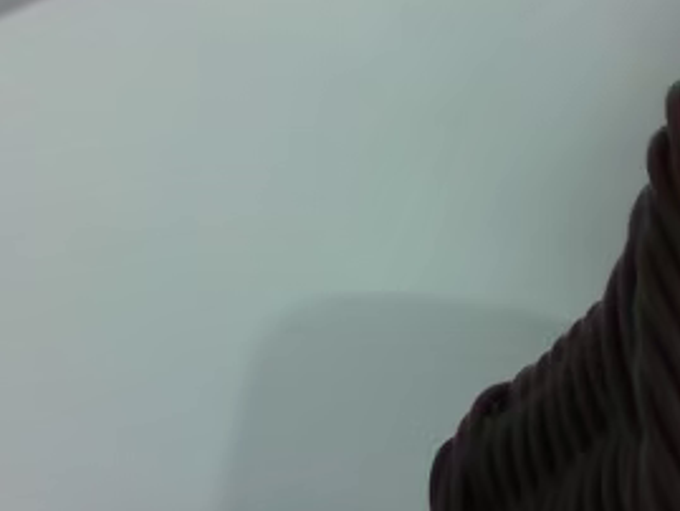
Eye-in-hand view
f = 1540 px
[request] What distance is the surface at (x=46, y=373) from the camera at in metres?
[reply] It's about 0.425 m away.
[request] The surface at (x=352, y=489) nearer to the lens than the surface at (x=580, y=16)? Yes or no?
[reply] Yes.
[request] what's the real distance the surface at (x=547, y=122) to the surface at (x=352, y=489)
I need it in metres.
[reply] I'd say 0.142 m.
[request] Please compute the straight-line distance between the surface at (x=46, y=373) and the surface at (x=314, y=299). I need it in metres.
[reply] Around 0.079 m, point to point.
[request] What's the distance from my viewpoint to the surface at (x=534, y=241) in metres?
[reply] I'd say 0.464 m.
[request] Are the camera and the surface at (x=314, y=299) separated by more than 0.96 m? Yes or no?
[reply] No.
